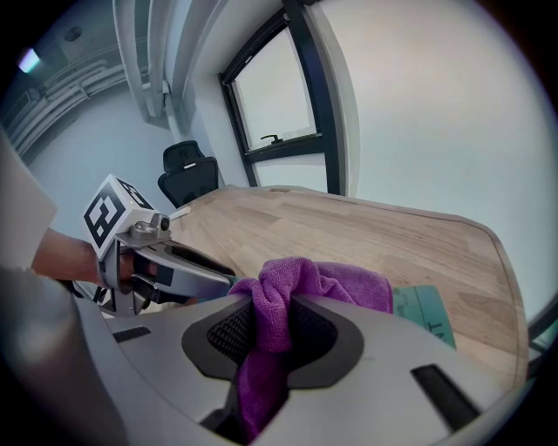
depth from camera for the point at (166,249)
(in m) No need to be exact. 0.12
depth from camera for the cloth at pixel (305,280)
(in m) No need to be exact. 0.10
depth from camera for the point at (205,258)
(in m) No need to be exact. 0.17
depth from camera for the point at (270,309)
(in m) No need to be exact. 0.08
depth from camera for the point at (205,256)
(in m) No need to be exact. 0.18
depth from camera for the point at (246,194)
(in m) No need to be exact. 0.60
